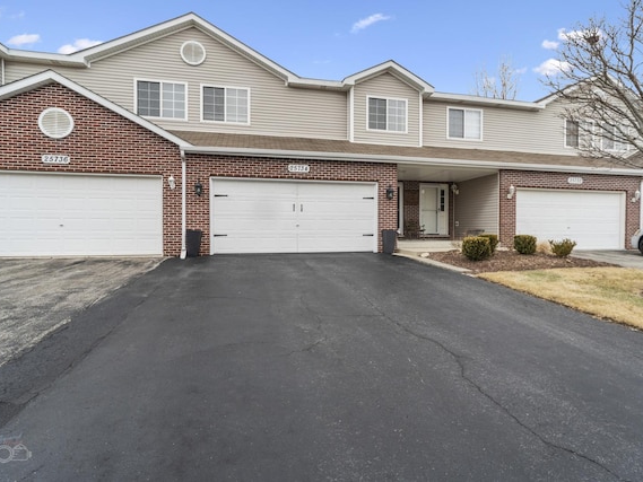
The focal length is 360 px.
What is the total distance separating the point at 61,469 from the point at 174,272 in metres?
6.32

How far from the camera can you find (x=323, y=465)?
2043mm

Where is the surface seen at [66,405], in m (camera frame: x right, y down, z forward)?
(-1.86, 1.20, 2.67)

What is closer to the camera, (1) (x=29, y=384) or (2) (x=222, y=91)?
(1) (x=29, y=384)

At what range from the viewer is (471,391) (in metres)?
2.93

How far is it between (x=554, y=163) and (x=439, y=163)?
5.05 metres

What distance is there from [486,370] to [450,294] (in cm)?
315

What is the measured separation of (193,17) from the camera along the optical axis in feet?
43.0

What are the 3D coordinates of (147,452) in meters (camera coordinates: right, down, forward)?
(-1.03, 1.25, 2.15)

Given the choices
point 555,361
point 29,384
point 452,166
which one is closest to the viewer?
point 29,384

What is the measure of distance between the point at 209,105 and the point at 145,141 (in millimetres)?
3762

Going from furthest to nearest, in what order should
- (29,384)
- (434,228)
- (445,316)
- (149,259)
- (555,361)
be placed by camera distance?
1. (434,228)
2. (149,259)
3. (445,316)
4. (555,361)
5. (29,384)

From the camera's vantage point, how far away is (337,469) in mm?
2019

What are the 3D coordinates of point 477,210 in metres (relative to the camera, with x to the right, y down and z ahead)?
(6.28, -1.23, 14.47)

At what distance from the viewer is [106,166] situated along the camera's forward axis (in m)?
10.2

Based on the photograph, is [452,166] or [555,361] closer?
[555,361]

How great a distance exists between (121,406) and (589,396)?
362cm

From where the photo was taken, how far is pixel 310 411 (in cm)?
260

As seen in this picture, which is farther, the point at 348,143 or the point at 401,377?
the point at 348,143

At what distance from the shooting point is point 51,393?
2841 millimetres

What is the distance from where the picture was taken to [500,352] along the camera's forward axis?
3773mm

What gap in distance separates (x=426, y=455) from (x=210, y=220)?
9788mm

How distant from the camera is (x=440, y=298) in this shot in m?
6.03
